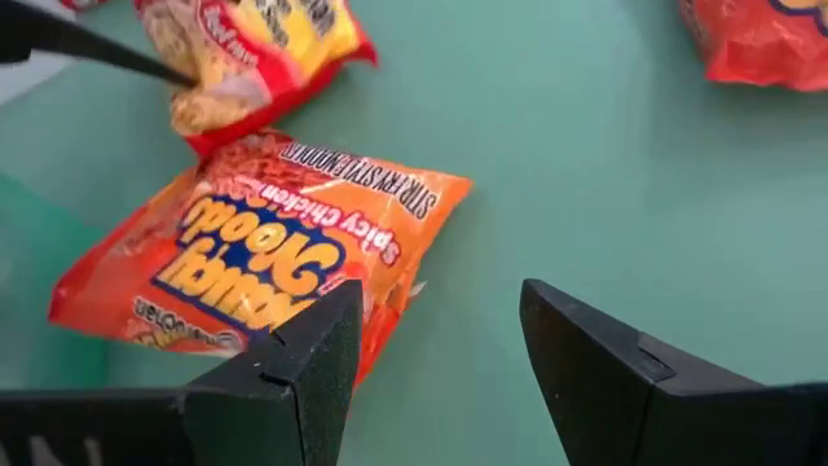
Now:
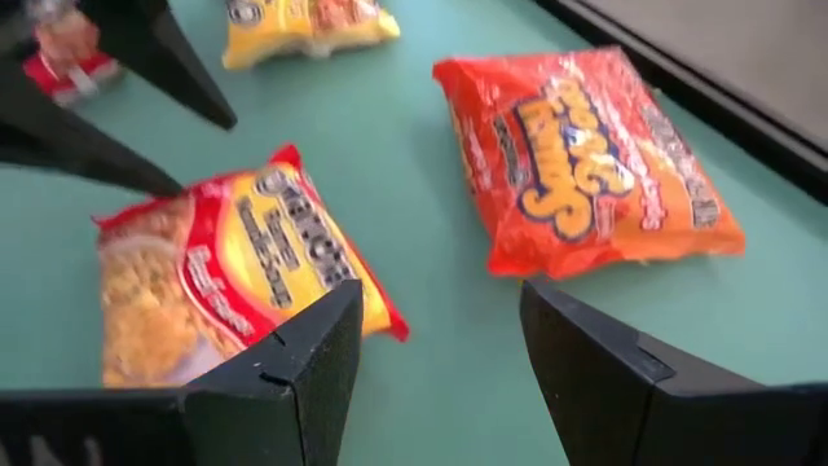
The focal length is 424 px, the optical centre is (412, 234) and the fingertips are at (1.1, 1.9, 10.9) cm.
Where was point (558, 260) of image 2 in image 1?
[814, 66]
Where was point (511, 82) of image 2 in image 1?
out of view
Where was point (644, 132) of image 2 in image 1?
out of view
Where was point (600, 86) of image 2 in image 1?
out of view
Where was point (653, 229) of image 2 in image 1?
out of view
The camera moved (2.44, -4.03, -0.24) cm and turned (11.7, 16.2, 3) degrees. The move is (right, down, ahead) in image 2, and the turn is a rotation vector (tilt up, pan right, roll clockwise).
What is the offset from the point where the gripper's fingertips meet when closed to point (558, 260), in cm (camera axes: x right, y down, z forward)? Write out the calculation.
Same point in image 1: (814, 66)
Lens distortion: small
Without the rotation = (814, 66) rotated by (-11.7, -16.2, -3) degrees = (612, 167)
Parallax in y = 167 - 260 = -93 px
Pixels from centre = 167 - 234 = -67 px
Depth = (focal length * move down - pixels from centre * move ahead) / parallax = (424 * (-4.03) - (-67) * (-0.24)) / (-93) = (-1708.72 - 16.08) / (-93) = -1724.8 / (-93) = 18.5 cm
Right of the camera = (x - centre x) * depth / focal length = (558 - 412) * 18.5 / 424 = 6.4 cm
Down from the camera = (y - centre y) * depth / focal length = (260 - 234) * 18.5 / 424 = 1.1 cm
From the fingertips = (right, down, depth) - fingertips = (6.4, 1.1, 18.5) - (1.1, 1.9, 10.9) = (5.3, -0.8, 7.6) cm
Between the fingers? no
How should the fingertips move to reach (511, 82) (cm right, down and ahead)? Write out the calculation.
Same point in image 1: out of view, so can't triangulate
Depth by eye: about 22.7 cm
Right of the camera = (x - centre x) * depth / focal length = (511 - 412) * 22.7 / 424 = 5.3 cm
Down from the camera = (y - centre y) * depth / focal length = (82 - 234) * 22.7 / 424 = -8.1 cm
From the fingertips = (right, down, depth) - fingertips = (5.3, -8.1, 22.7) - (1.1, 1.9, 10.9) = (4.2, -10.0, 11.8) cm
Between the fingers? no
